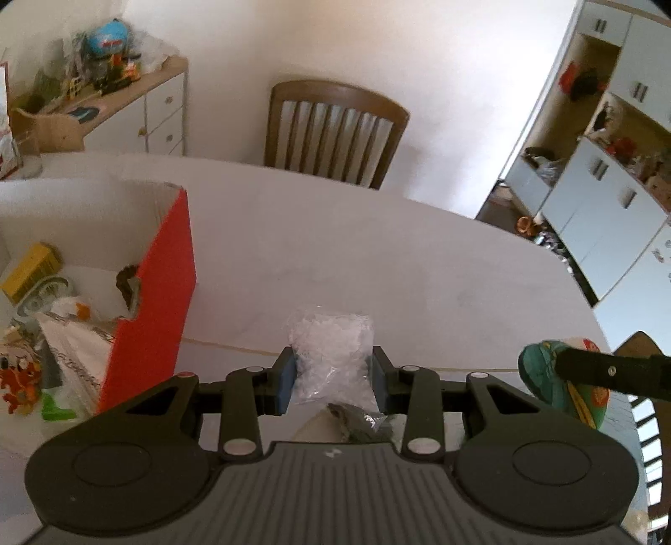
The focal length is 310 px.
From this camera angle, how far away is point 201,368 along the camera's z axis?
233 mm

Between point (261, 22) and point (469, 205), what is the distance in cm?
111.5

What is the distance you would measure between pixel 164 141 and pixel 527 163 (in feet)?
9.11

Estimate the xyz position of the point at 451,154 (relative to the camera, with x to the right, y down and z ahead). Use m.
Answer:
(0.465, -0.486, 1.098)

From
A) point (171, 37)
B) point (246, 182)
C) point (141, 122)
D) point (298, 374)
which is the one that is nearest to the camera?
point (298, 374)

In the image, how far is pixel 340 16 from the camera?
72.1 centimetres

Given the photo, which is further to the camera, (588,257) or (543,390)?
(588,257)

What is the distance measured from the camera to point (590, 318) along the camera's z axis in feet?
1.36

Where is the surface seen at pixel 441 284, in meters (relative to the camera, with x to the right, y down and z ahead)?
(0.135, 0.006, 0.371)

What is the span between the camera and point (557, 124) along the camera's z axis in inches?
82.13

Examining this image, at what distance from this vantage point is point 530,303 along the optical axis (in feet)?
1.29

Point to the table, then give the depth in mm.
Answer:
(378, 260), 371 mm

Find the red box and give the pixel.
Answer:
[164, 302]

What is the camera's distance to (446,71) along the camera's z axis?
0.85 meters

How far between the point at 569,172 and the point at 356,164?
194.3 centimetres

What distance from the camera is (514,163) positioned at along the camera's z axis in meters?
2.47

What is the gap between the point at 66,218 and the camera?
21.5 cm

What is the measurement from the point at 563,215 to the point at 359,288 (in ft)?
7.88

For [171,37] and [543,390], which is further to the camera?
[171,37]
